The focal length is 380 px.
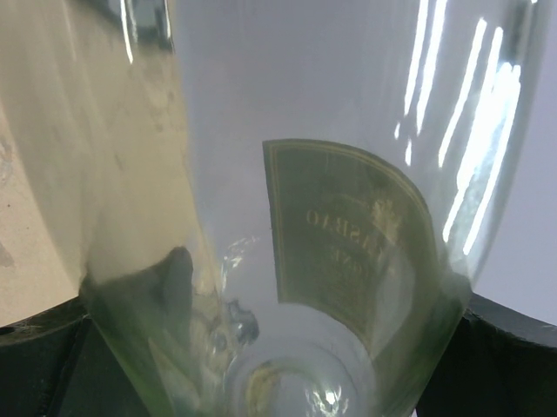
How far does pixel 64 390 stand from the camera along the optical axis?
0.041m

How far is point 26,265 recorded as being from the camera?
366 millimetres

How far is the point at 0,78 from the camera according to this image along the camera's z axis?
0.337 metres

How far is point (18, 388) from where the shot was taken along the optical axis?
0.113ft

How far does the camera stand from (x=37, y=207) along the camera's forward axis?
38.0 cm

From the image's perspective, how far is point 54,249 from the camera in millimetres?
404
